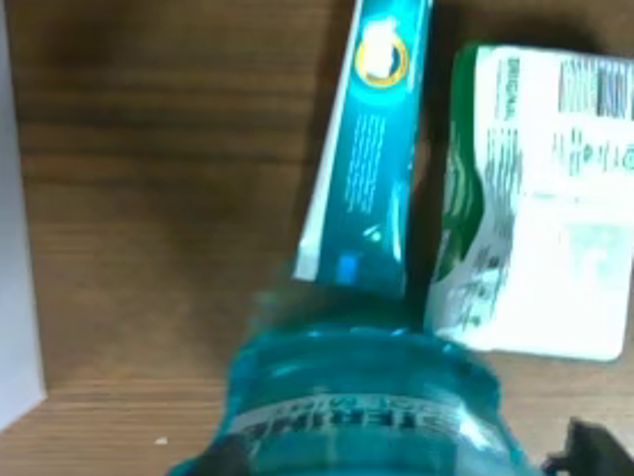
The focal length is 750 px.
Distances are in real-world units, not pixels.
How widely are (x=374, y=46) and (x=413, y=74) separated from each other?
14 mm

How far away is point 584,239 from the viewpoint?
19.6cm

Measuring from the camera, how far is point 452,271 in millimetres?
209

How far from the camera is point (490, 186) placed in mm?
200

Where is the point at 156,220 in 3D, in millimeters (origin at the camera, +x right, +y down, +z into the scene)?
(-49, -6, 236)

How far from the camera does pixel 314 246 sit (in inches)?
8.95

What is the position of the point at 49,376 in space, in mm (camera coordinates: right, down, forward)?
(-83, 43, 241)

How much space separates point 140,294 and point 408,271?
8.4 cm

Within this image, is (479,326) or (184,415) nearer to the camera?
(479,326)

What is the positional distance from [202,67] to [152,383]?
0.100m

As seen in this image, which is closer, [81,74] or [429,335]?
[429,335]

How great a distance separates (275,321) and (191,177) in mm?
52

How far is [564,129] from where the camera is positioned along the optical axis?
7.57 inches

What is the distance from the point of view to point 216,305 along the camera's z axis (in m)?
0.237

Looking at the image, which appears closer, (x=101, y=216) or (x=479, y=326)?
(x=479, y=326)

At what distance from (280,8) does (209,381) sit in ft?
0.389

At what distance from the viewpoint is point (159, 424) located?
0.241 meters

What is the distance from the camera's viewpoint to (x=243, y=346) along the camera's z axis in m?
0.237

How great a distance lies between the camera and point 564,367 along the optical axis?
23.4 cm

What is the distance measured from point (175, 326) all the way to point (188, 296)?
0.034 feet

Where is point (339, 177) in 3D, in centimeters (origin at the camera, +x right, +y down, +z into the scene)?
(0.7, -1.8, 22.0)
